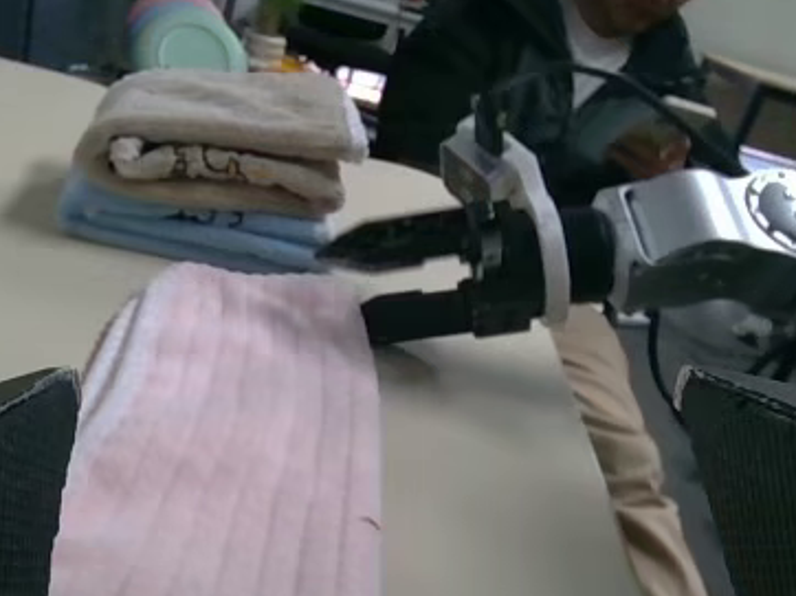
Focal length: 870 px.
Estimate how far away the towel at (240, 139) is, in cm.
47.3
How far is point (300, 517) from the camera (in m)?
0.311
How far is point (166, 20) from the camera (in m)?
1.317
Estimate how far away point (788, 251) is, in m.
0.389
